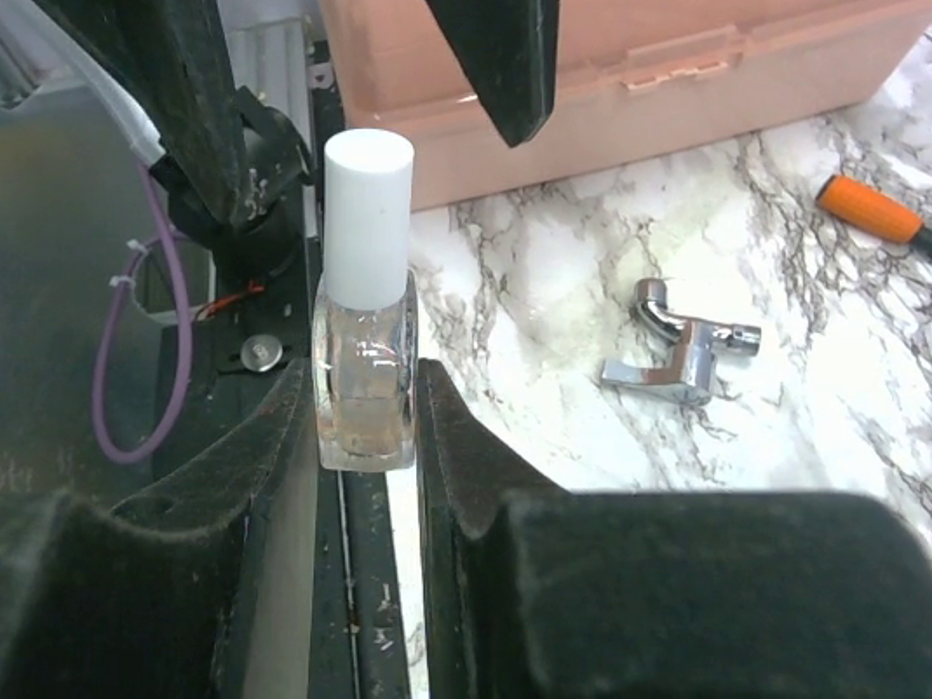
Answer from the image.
To find the orange handle in a copy of this photo rotated 180 degrees, should you look on the right or left?
1. left
2. right
1

Sweeping a vertical line from the image's left edge toward its right, would it reach the white cap at column 368, row 162 before the orange handle?
1. yes
2. no
1

Compared with the bottle at column 364, row 319, does the orange handle need the focus ring turned more toward minimum focus?
1. yes
2. no
2

If the items were listed from top to bottom as they appear in the image, would the bottle at column 364, row 319 come before the white cap at column 368, row 162?
1. no
2. yes
1

